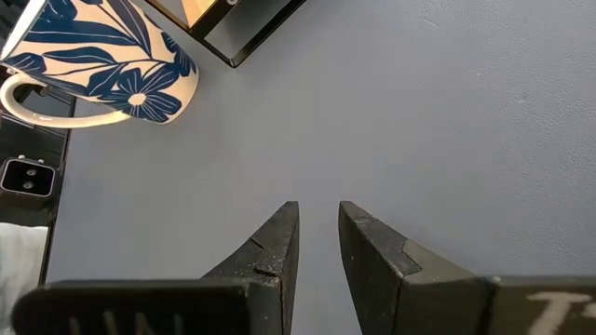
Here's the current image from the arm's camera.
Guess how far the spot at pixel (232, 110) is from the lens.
I'd say 234 millimeters.
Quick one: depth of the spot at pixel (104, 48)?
Roughly 203 millimeters.
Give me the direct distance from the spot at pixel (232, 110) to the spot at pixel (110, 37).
About 93 millimeters apart.
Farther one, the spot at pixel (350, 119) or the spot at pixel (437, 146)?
The spot at pixel (350, 119), it's more distant.
